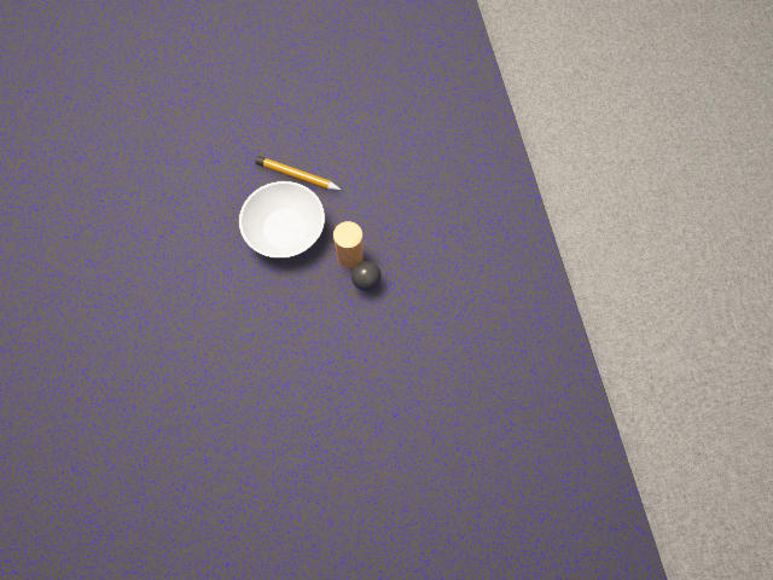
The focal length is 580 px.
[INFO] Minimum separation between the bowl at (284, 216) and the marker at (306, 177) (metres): 0.03 meters
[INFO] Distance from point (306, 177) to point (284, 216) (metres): 0.07 meters
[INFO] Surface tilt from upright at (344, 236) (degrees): 90°
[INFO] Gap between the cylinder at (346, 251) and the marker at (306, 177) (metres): 0.08 meters
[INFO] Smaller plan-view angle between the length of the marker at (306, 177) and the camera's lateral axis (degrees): 21°
